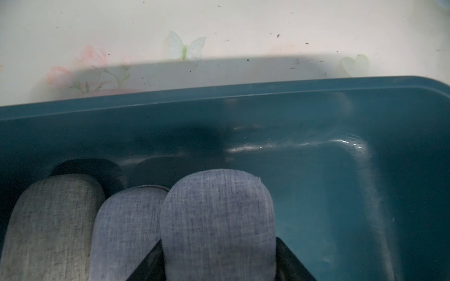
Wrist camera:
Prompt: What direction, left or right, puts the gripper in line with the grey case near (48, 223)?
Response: In this image, the grey case near (48, 223) sits on the gripper's left.

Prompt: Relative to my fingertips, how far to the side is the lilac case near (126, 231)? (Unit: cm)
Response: The lateral offset of the lilac case near (126, 231) from the gripper fingertips is 6 cm to the left.

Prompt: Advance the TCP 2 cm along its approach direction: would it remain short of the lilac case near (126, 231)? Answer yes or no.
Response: no

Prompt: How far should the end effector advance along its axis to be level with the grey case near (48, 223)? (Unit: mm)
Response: Depth-wise, along the approach, the grey case near (48, 223) lies in front of the fingers by 14 mm.

